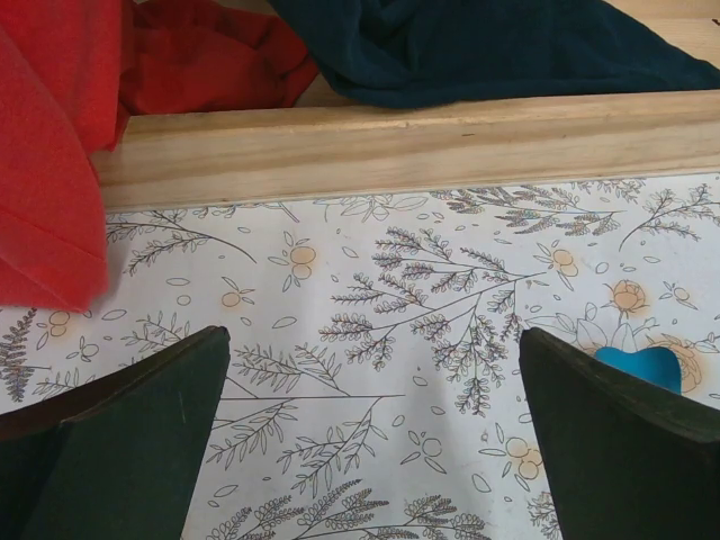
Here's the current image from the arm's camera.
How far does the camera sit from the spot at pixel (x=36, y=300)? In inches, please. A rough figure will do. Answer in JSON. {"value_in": 8}
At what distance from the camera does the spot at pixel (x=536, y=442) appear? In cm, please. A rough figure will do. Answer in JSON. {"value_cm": 20}
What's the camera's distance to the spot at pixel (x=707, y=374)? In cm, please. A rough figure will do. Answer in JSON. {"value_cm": 22}
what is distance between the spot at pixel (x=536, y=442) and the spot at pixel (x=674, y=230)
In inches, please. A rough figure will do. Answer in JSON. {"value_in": 6}
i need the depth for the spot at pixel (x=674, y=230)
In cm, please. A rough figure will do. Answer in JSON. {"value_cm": 27}
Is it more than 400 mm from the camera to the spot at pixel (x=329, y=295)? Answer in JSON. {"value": false}
